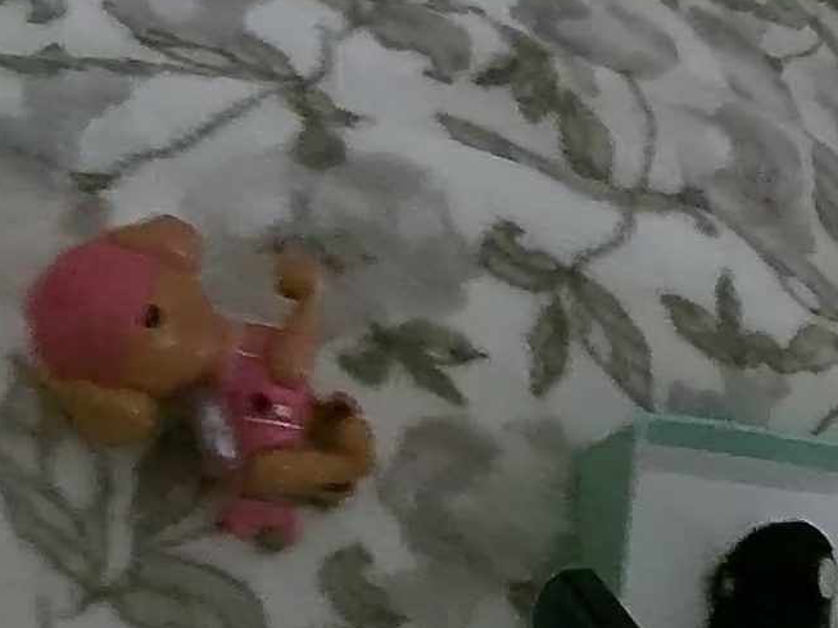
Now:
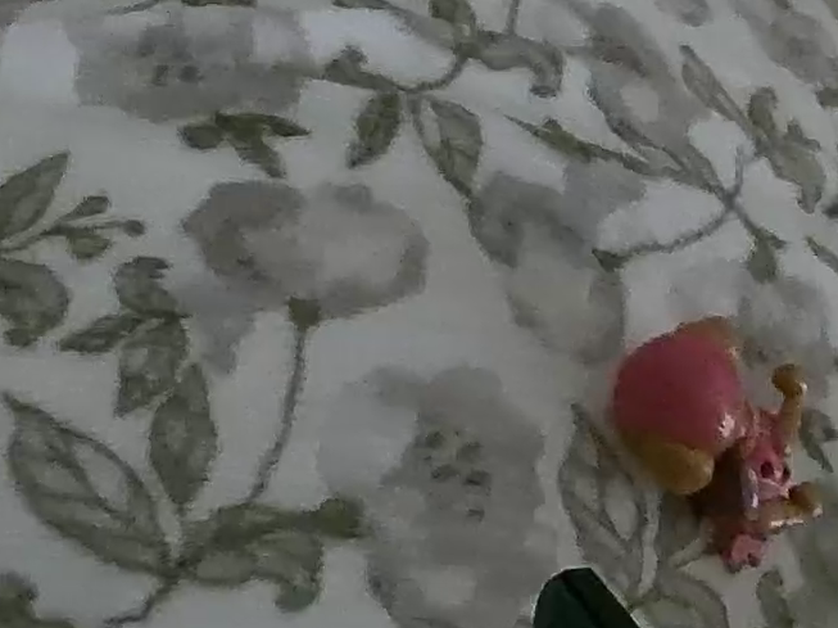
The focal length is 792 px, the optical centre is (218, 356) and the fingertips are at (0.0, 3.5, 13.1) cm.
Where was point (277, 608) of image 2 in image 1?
out of view
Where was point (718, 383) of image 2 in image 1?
[127, 294]
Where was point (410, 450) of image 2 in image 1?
out of view
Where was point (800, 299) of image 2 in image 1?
[388, 184]
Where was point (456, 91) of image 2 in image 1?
out of view
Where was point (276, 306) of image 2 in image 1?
out of view
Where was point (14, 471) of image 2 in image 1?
out of view
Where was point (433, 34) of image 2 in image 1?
out of view
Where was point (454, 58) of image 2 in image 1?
out of view
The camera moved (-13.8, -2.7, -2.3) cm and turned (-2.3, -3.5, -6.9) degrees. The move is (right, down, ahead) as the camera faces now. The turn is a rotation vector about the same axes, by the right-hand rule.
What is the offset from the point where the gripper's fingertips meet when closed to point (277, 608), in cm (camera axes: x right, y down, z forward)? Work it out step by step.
In image 1: out of view, so can't triangulate
Depth by eye: about 18.6 cm
Right of the camera: about 1.4 cm
Down from the camera: about 6.1 cm
From the fingertips = (right, down, depth) - fingertips = (1.4, 6.1, 18.6) - (0.0, 3.5, 13.1) = (1.4, 2.6, 5.5) cm
Between the fingers? no
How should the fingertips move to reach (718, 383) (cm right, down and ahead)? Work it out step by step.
In image 1: (127, 294)
Lens distortion: too large to triangulate
Depth by eye: about 17.6 cm
Right of the camera: about 13.0 cm
Down from the camera: about 0.7 cm
From the fingertips = (right, down, depth) - fingertips = (13.0, 0.7, 17.6) - (0.0, 3.5, 13.1) = (13.0, -2.8, 4.5) cm
Between the fingers? no
